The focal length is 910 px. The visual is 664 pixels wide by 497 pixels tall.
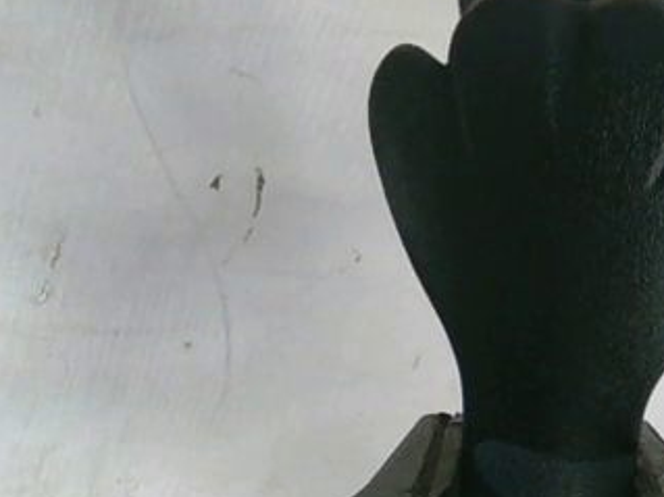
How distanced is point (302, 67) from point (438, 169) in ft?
0.70

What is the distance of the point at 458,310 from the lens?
0.360 feet

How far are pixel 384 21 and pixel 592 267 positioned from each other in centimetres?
23.2

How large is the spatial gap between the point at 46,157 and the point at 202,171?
47mm

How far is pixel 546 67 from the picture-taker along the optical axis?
9.8 cm

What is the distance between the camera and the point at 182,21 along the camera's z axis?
0.926ft

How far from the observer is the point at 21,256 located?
0.942 feet

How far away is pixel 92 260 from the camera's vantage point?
0.30 meters

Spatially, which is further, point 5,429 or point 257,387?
point 257,387

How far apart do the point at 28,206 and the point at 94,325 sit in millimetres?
47

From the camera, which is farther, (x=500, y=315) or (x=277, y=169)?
(x=277, y=169)

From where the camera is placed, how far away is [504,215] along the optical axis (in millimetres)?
104

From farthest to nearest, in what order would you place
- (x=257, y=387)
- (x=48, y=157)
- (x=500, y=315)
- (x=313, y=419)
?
(x=313, y=419) → (x=257, y=387) → (x=48, y=157) → (x=500, y=315)

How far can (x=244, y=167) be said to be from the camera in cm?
31.5

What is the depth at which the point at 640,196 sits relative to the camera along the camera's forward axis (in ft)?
0.32

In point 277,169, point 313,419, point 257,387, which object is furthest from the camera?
point 313,419

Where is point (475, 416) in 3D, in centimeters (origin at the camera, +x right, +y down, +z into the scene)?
(1.8, 2.1, 11.3)

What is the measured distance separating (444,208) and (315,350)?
0.27 meters

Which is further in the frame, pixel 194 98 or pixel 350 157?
pixel 350 157

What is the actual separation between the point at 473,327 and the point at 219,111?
0.20 metres

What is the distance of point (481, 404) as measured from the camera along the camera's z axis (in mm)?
112

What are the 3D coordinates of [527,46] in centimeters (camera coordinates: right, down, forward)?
(2.1, -2.2, 9.8)

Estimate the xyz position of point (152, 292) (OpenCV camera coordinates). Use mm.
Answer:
(-56, 15, 317)
